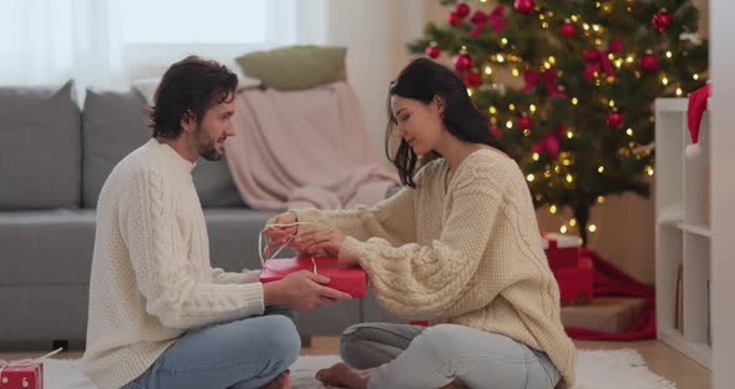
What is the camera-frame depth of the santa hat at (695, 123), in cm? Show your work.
Opposite edges: (706, 83), (692, 157)
Physical span across the line of sight ≈ 20.9 cm
Apparent span = √((706 − 692)² + (157 − 83)²) = 75 px
Focal length ≈ 1230 px
Depth = focal length × physical span ÷ apparent span = 1230 × 20.9 ÷ 75 = 342.8 cm
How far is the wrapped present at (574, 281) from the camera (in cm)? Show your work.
Opposite edges: (581, 257), (581, 302)
Physical span across the line of sight ≈ 15.0 cm
Apparent span = 302 − 257 = 45 px
Depth = focal length × physical span ÷ apparent span = 1230 × 15.0 ÷ 45 = 410.0 cm
